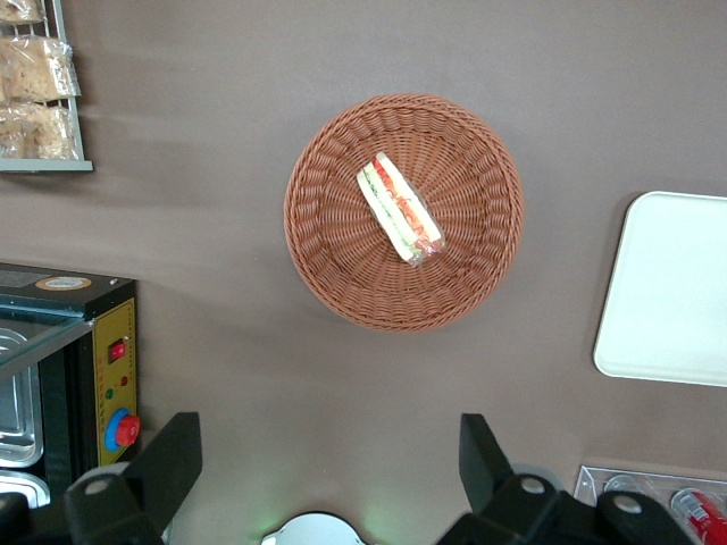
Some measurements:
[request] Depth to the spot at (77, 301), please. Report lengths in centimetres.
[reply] 51.8
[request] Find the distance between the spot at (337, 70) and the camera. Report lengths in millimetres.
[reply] 552
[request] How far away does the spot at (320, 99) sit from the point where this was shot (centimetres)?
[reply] 56.2
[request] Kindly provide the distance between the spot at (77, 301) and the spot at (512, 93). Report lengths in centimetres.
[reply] 58.7
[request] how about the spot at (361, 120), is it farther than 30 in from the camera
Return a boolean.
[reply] false
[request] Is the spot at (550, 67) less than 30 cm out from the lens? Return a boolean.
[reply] false
